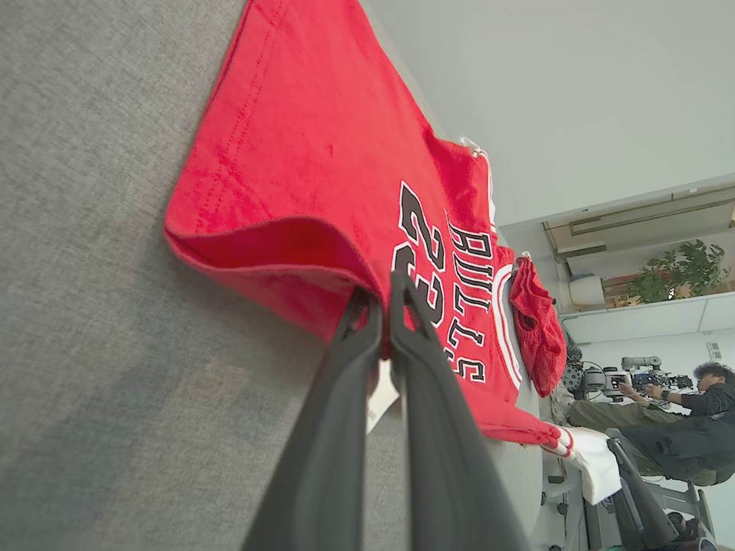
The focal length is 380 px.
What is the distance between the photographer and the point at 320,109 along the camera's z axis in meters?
0.201

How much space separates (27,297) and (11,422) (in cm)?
3.3

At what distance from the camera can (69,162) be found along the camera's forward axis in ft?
0.348

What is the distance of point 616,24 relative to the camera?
21.90 inches

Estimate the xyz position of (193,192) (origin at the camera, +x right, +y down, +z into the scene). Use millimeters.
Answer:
(-63, -30, 135)

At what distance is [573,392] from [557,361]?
2531 millimetres

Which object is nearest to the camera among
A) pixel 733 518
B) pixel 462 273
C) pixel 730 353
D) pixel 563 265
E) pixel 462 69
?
pixel 462 273

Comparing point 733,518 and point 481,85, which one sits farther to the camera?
point 733,518

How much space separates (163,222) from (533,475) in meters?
0.577

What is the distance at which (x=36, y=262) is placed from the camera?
0.100 meters

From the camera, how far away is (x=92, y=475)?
11.1 centimetres

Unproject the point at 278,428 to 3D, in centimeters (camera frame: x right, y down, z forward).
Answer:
(-3.8, 6.6, 16.3)

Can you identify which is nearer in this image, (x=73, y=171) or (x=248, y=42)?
(x=73, y=171)

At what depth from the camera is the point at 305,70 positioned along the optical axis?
19.5cm

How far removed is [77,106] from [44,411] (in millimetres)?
88

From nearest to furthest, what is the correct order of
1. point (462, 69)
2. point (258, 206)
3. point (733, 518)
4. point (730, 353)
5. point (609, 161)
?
point (258, 206) → point (462, 69) → point (609, 161) → point (733, 518) → point (730, 353)

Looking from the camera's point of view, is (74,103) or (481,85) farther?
(481,85)

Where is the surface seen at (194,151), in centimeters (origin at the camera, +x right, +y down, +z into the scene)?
(-6.4, -4.6, 13.7)

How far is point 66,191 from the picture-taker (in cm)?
10.5

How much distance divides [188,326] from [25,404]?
4.8 centimetres

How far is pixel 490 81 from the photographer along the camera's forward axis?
0.663 metres

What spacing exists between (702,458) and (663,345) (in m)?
1.896

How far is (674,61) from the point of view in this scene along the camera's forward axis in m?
0.592
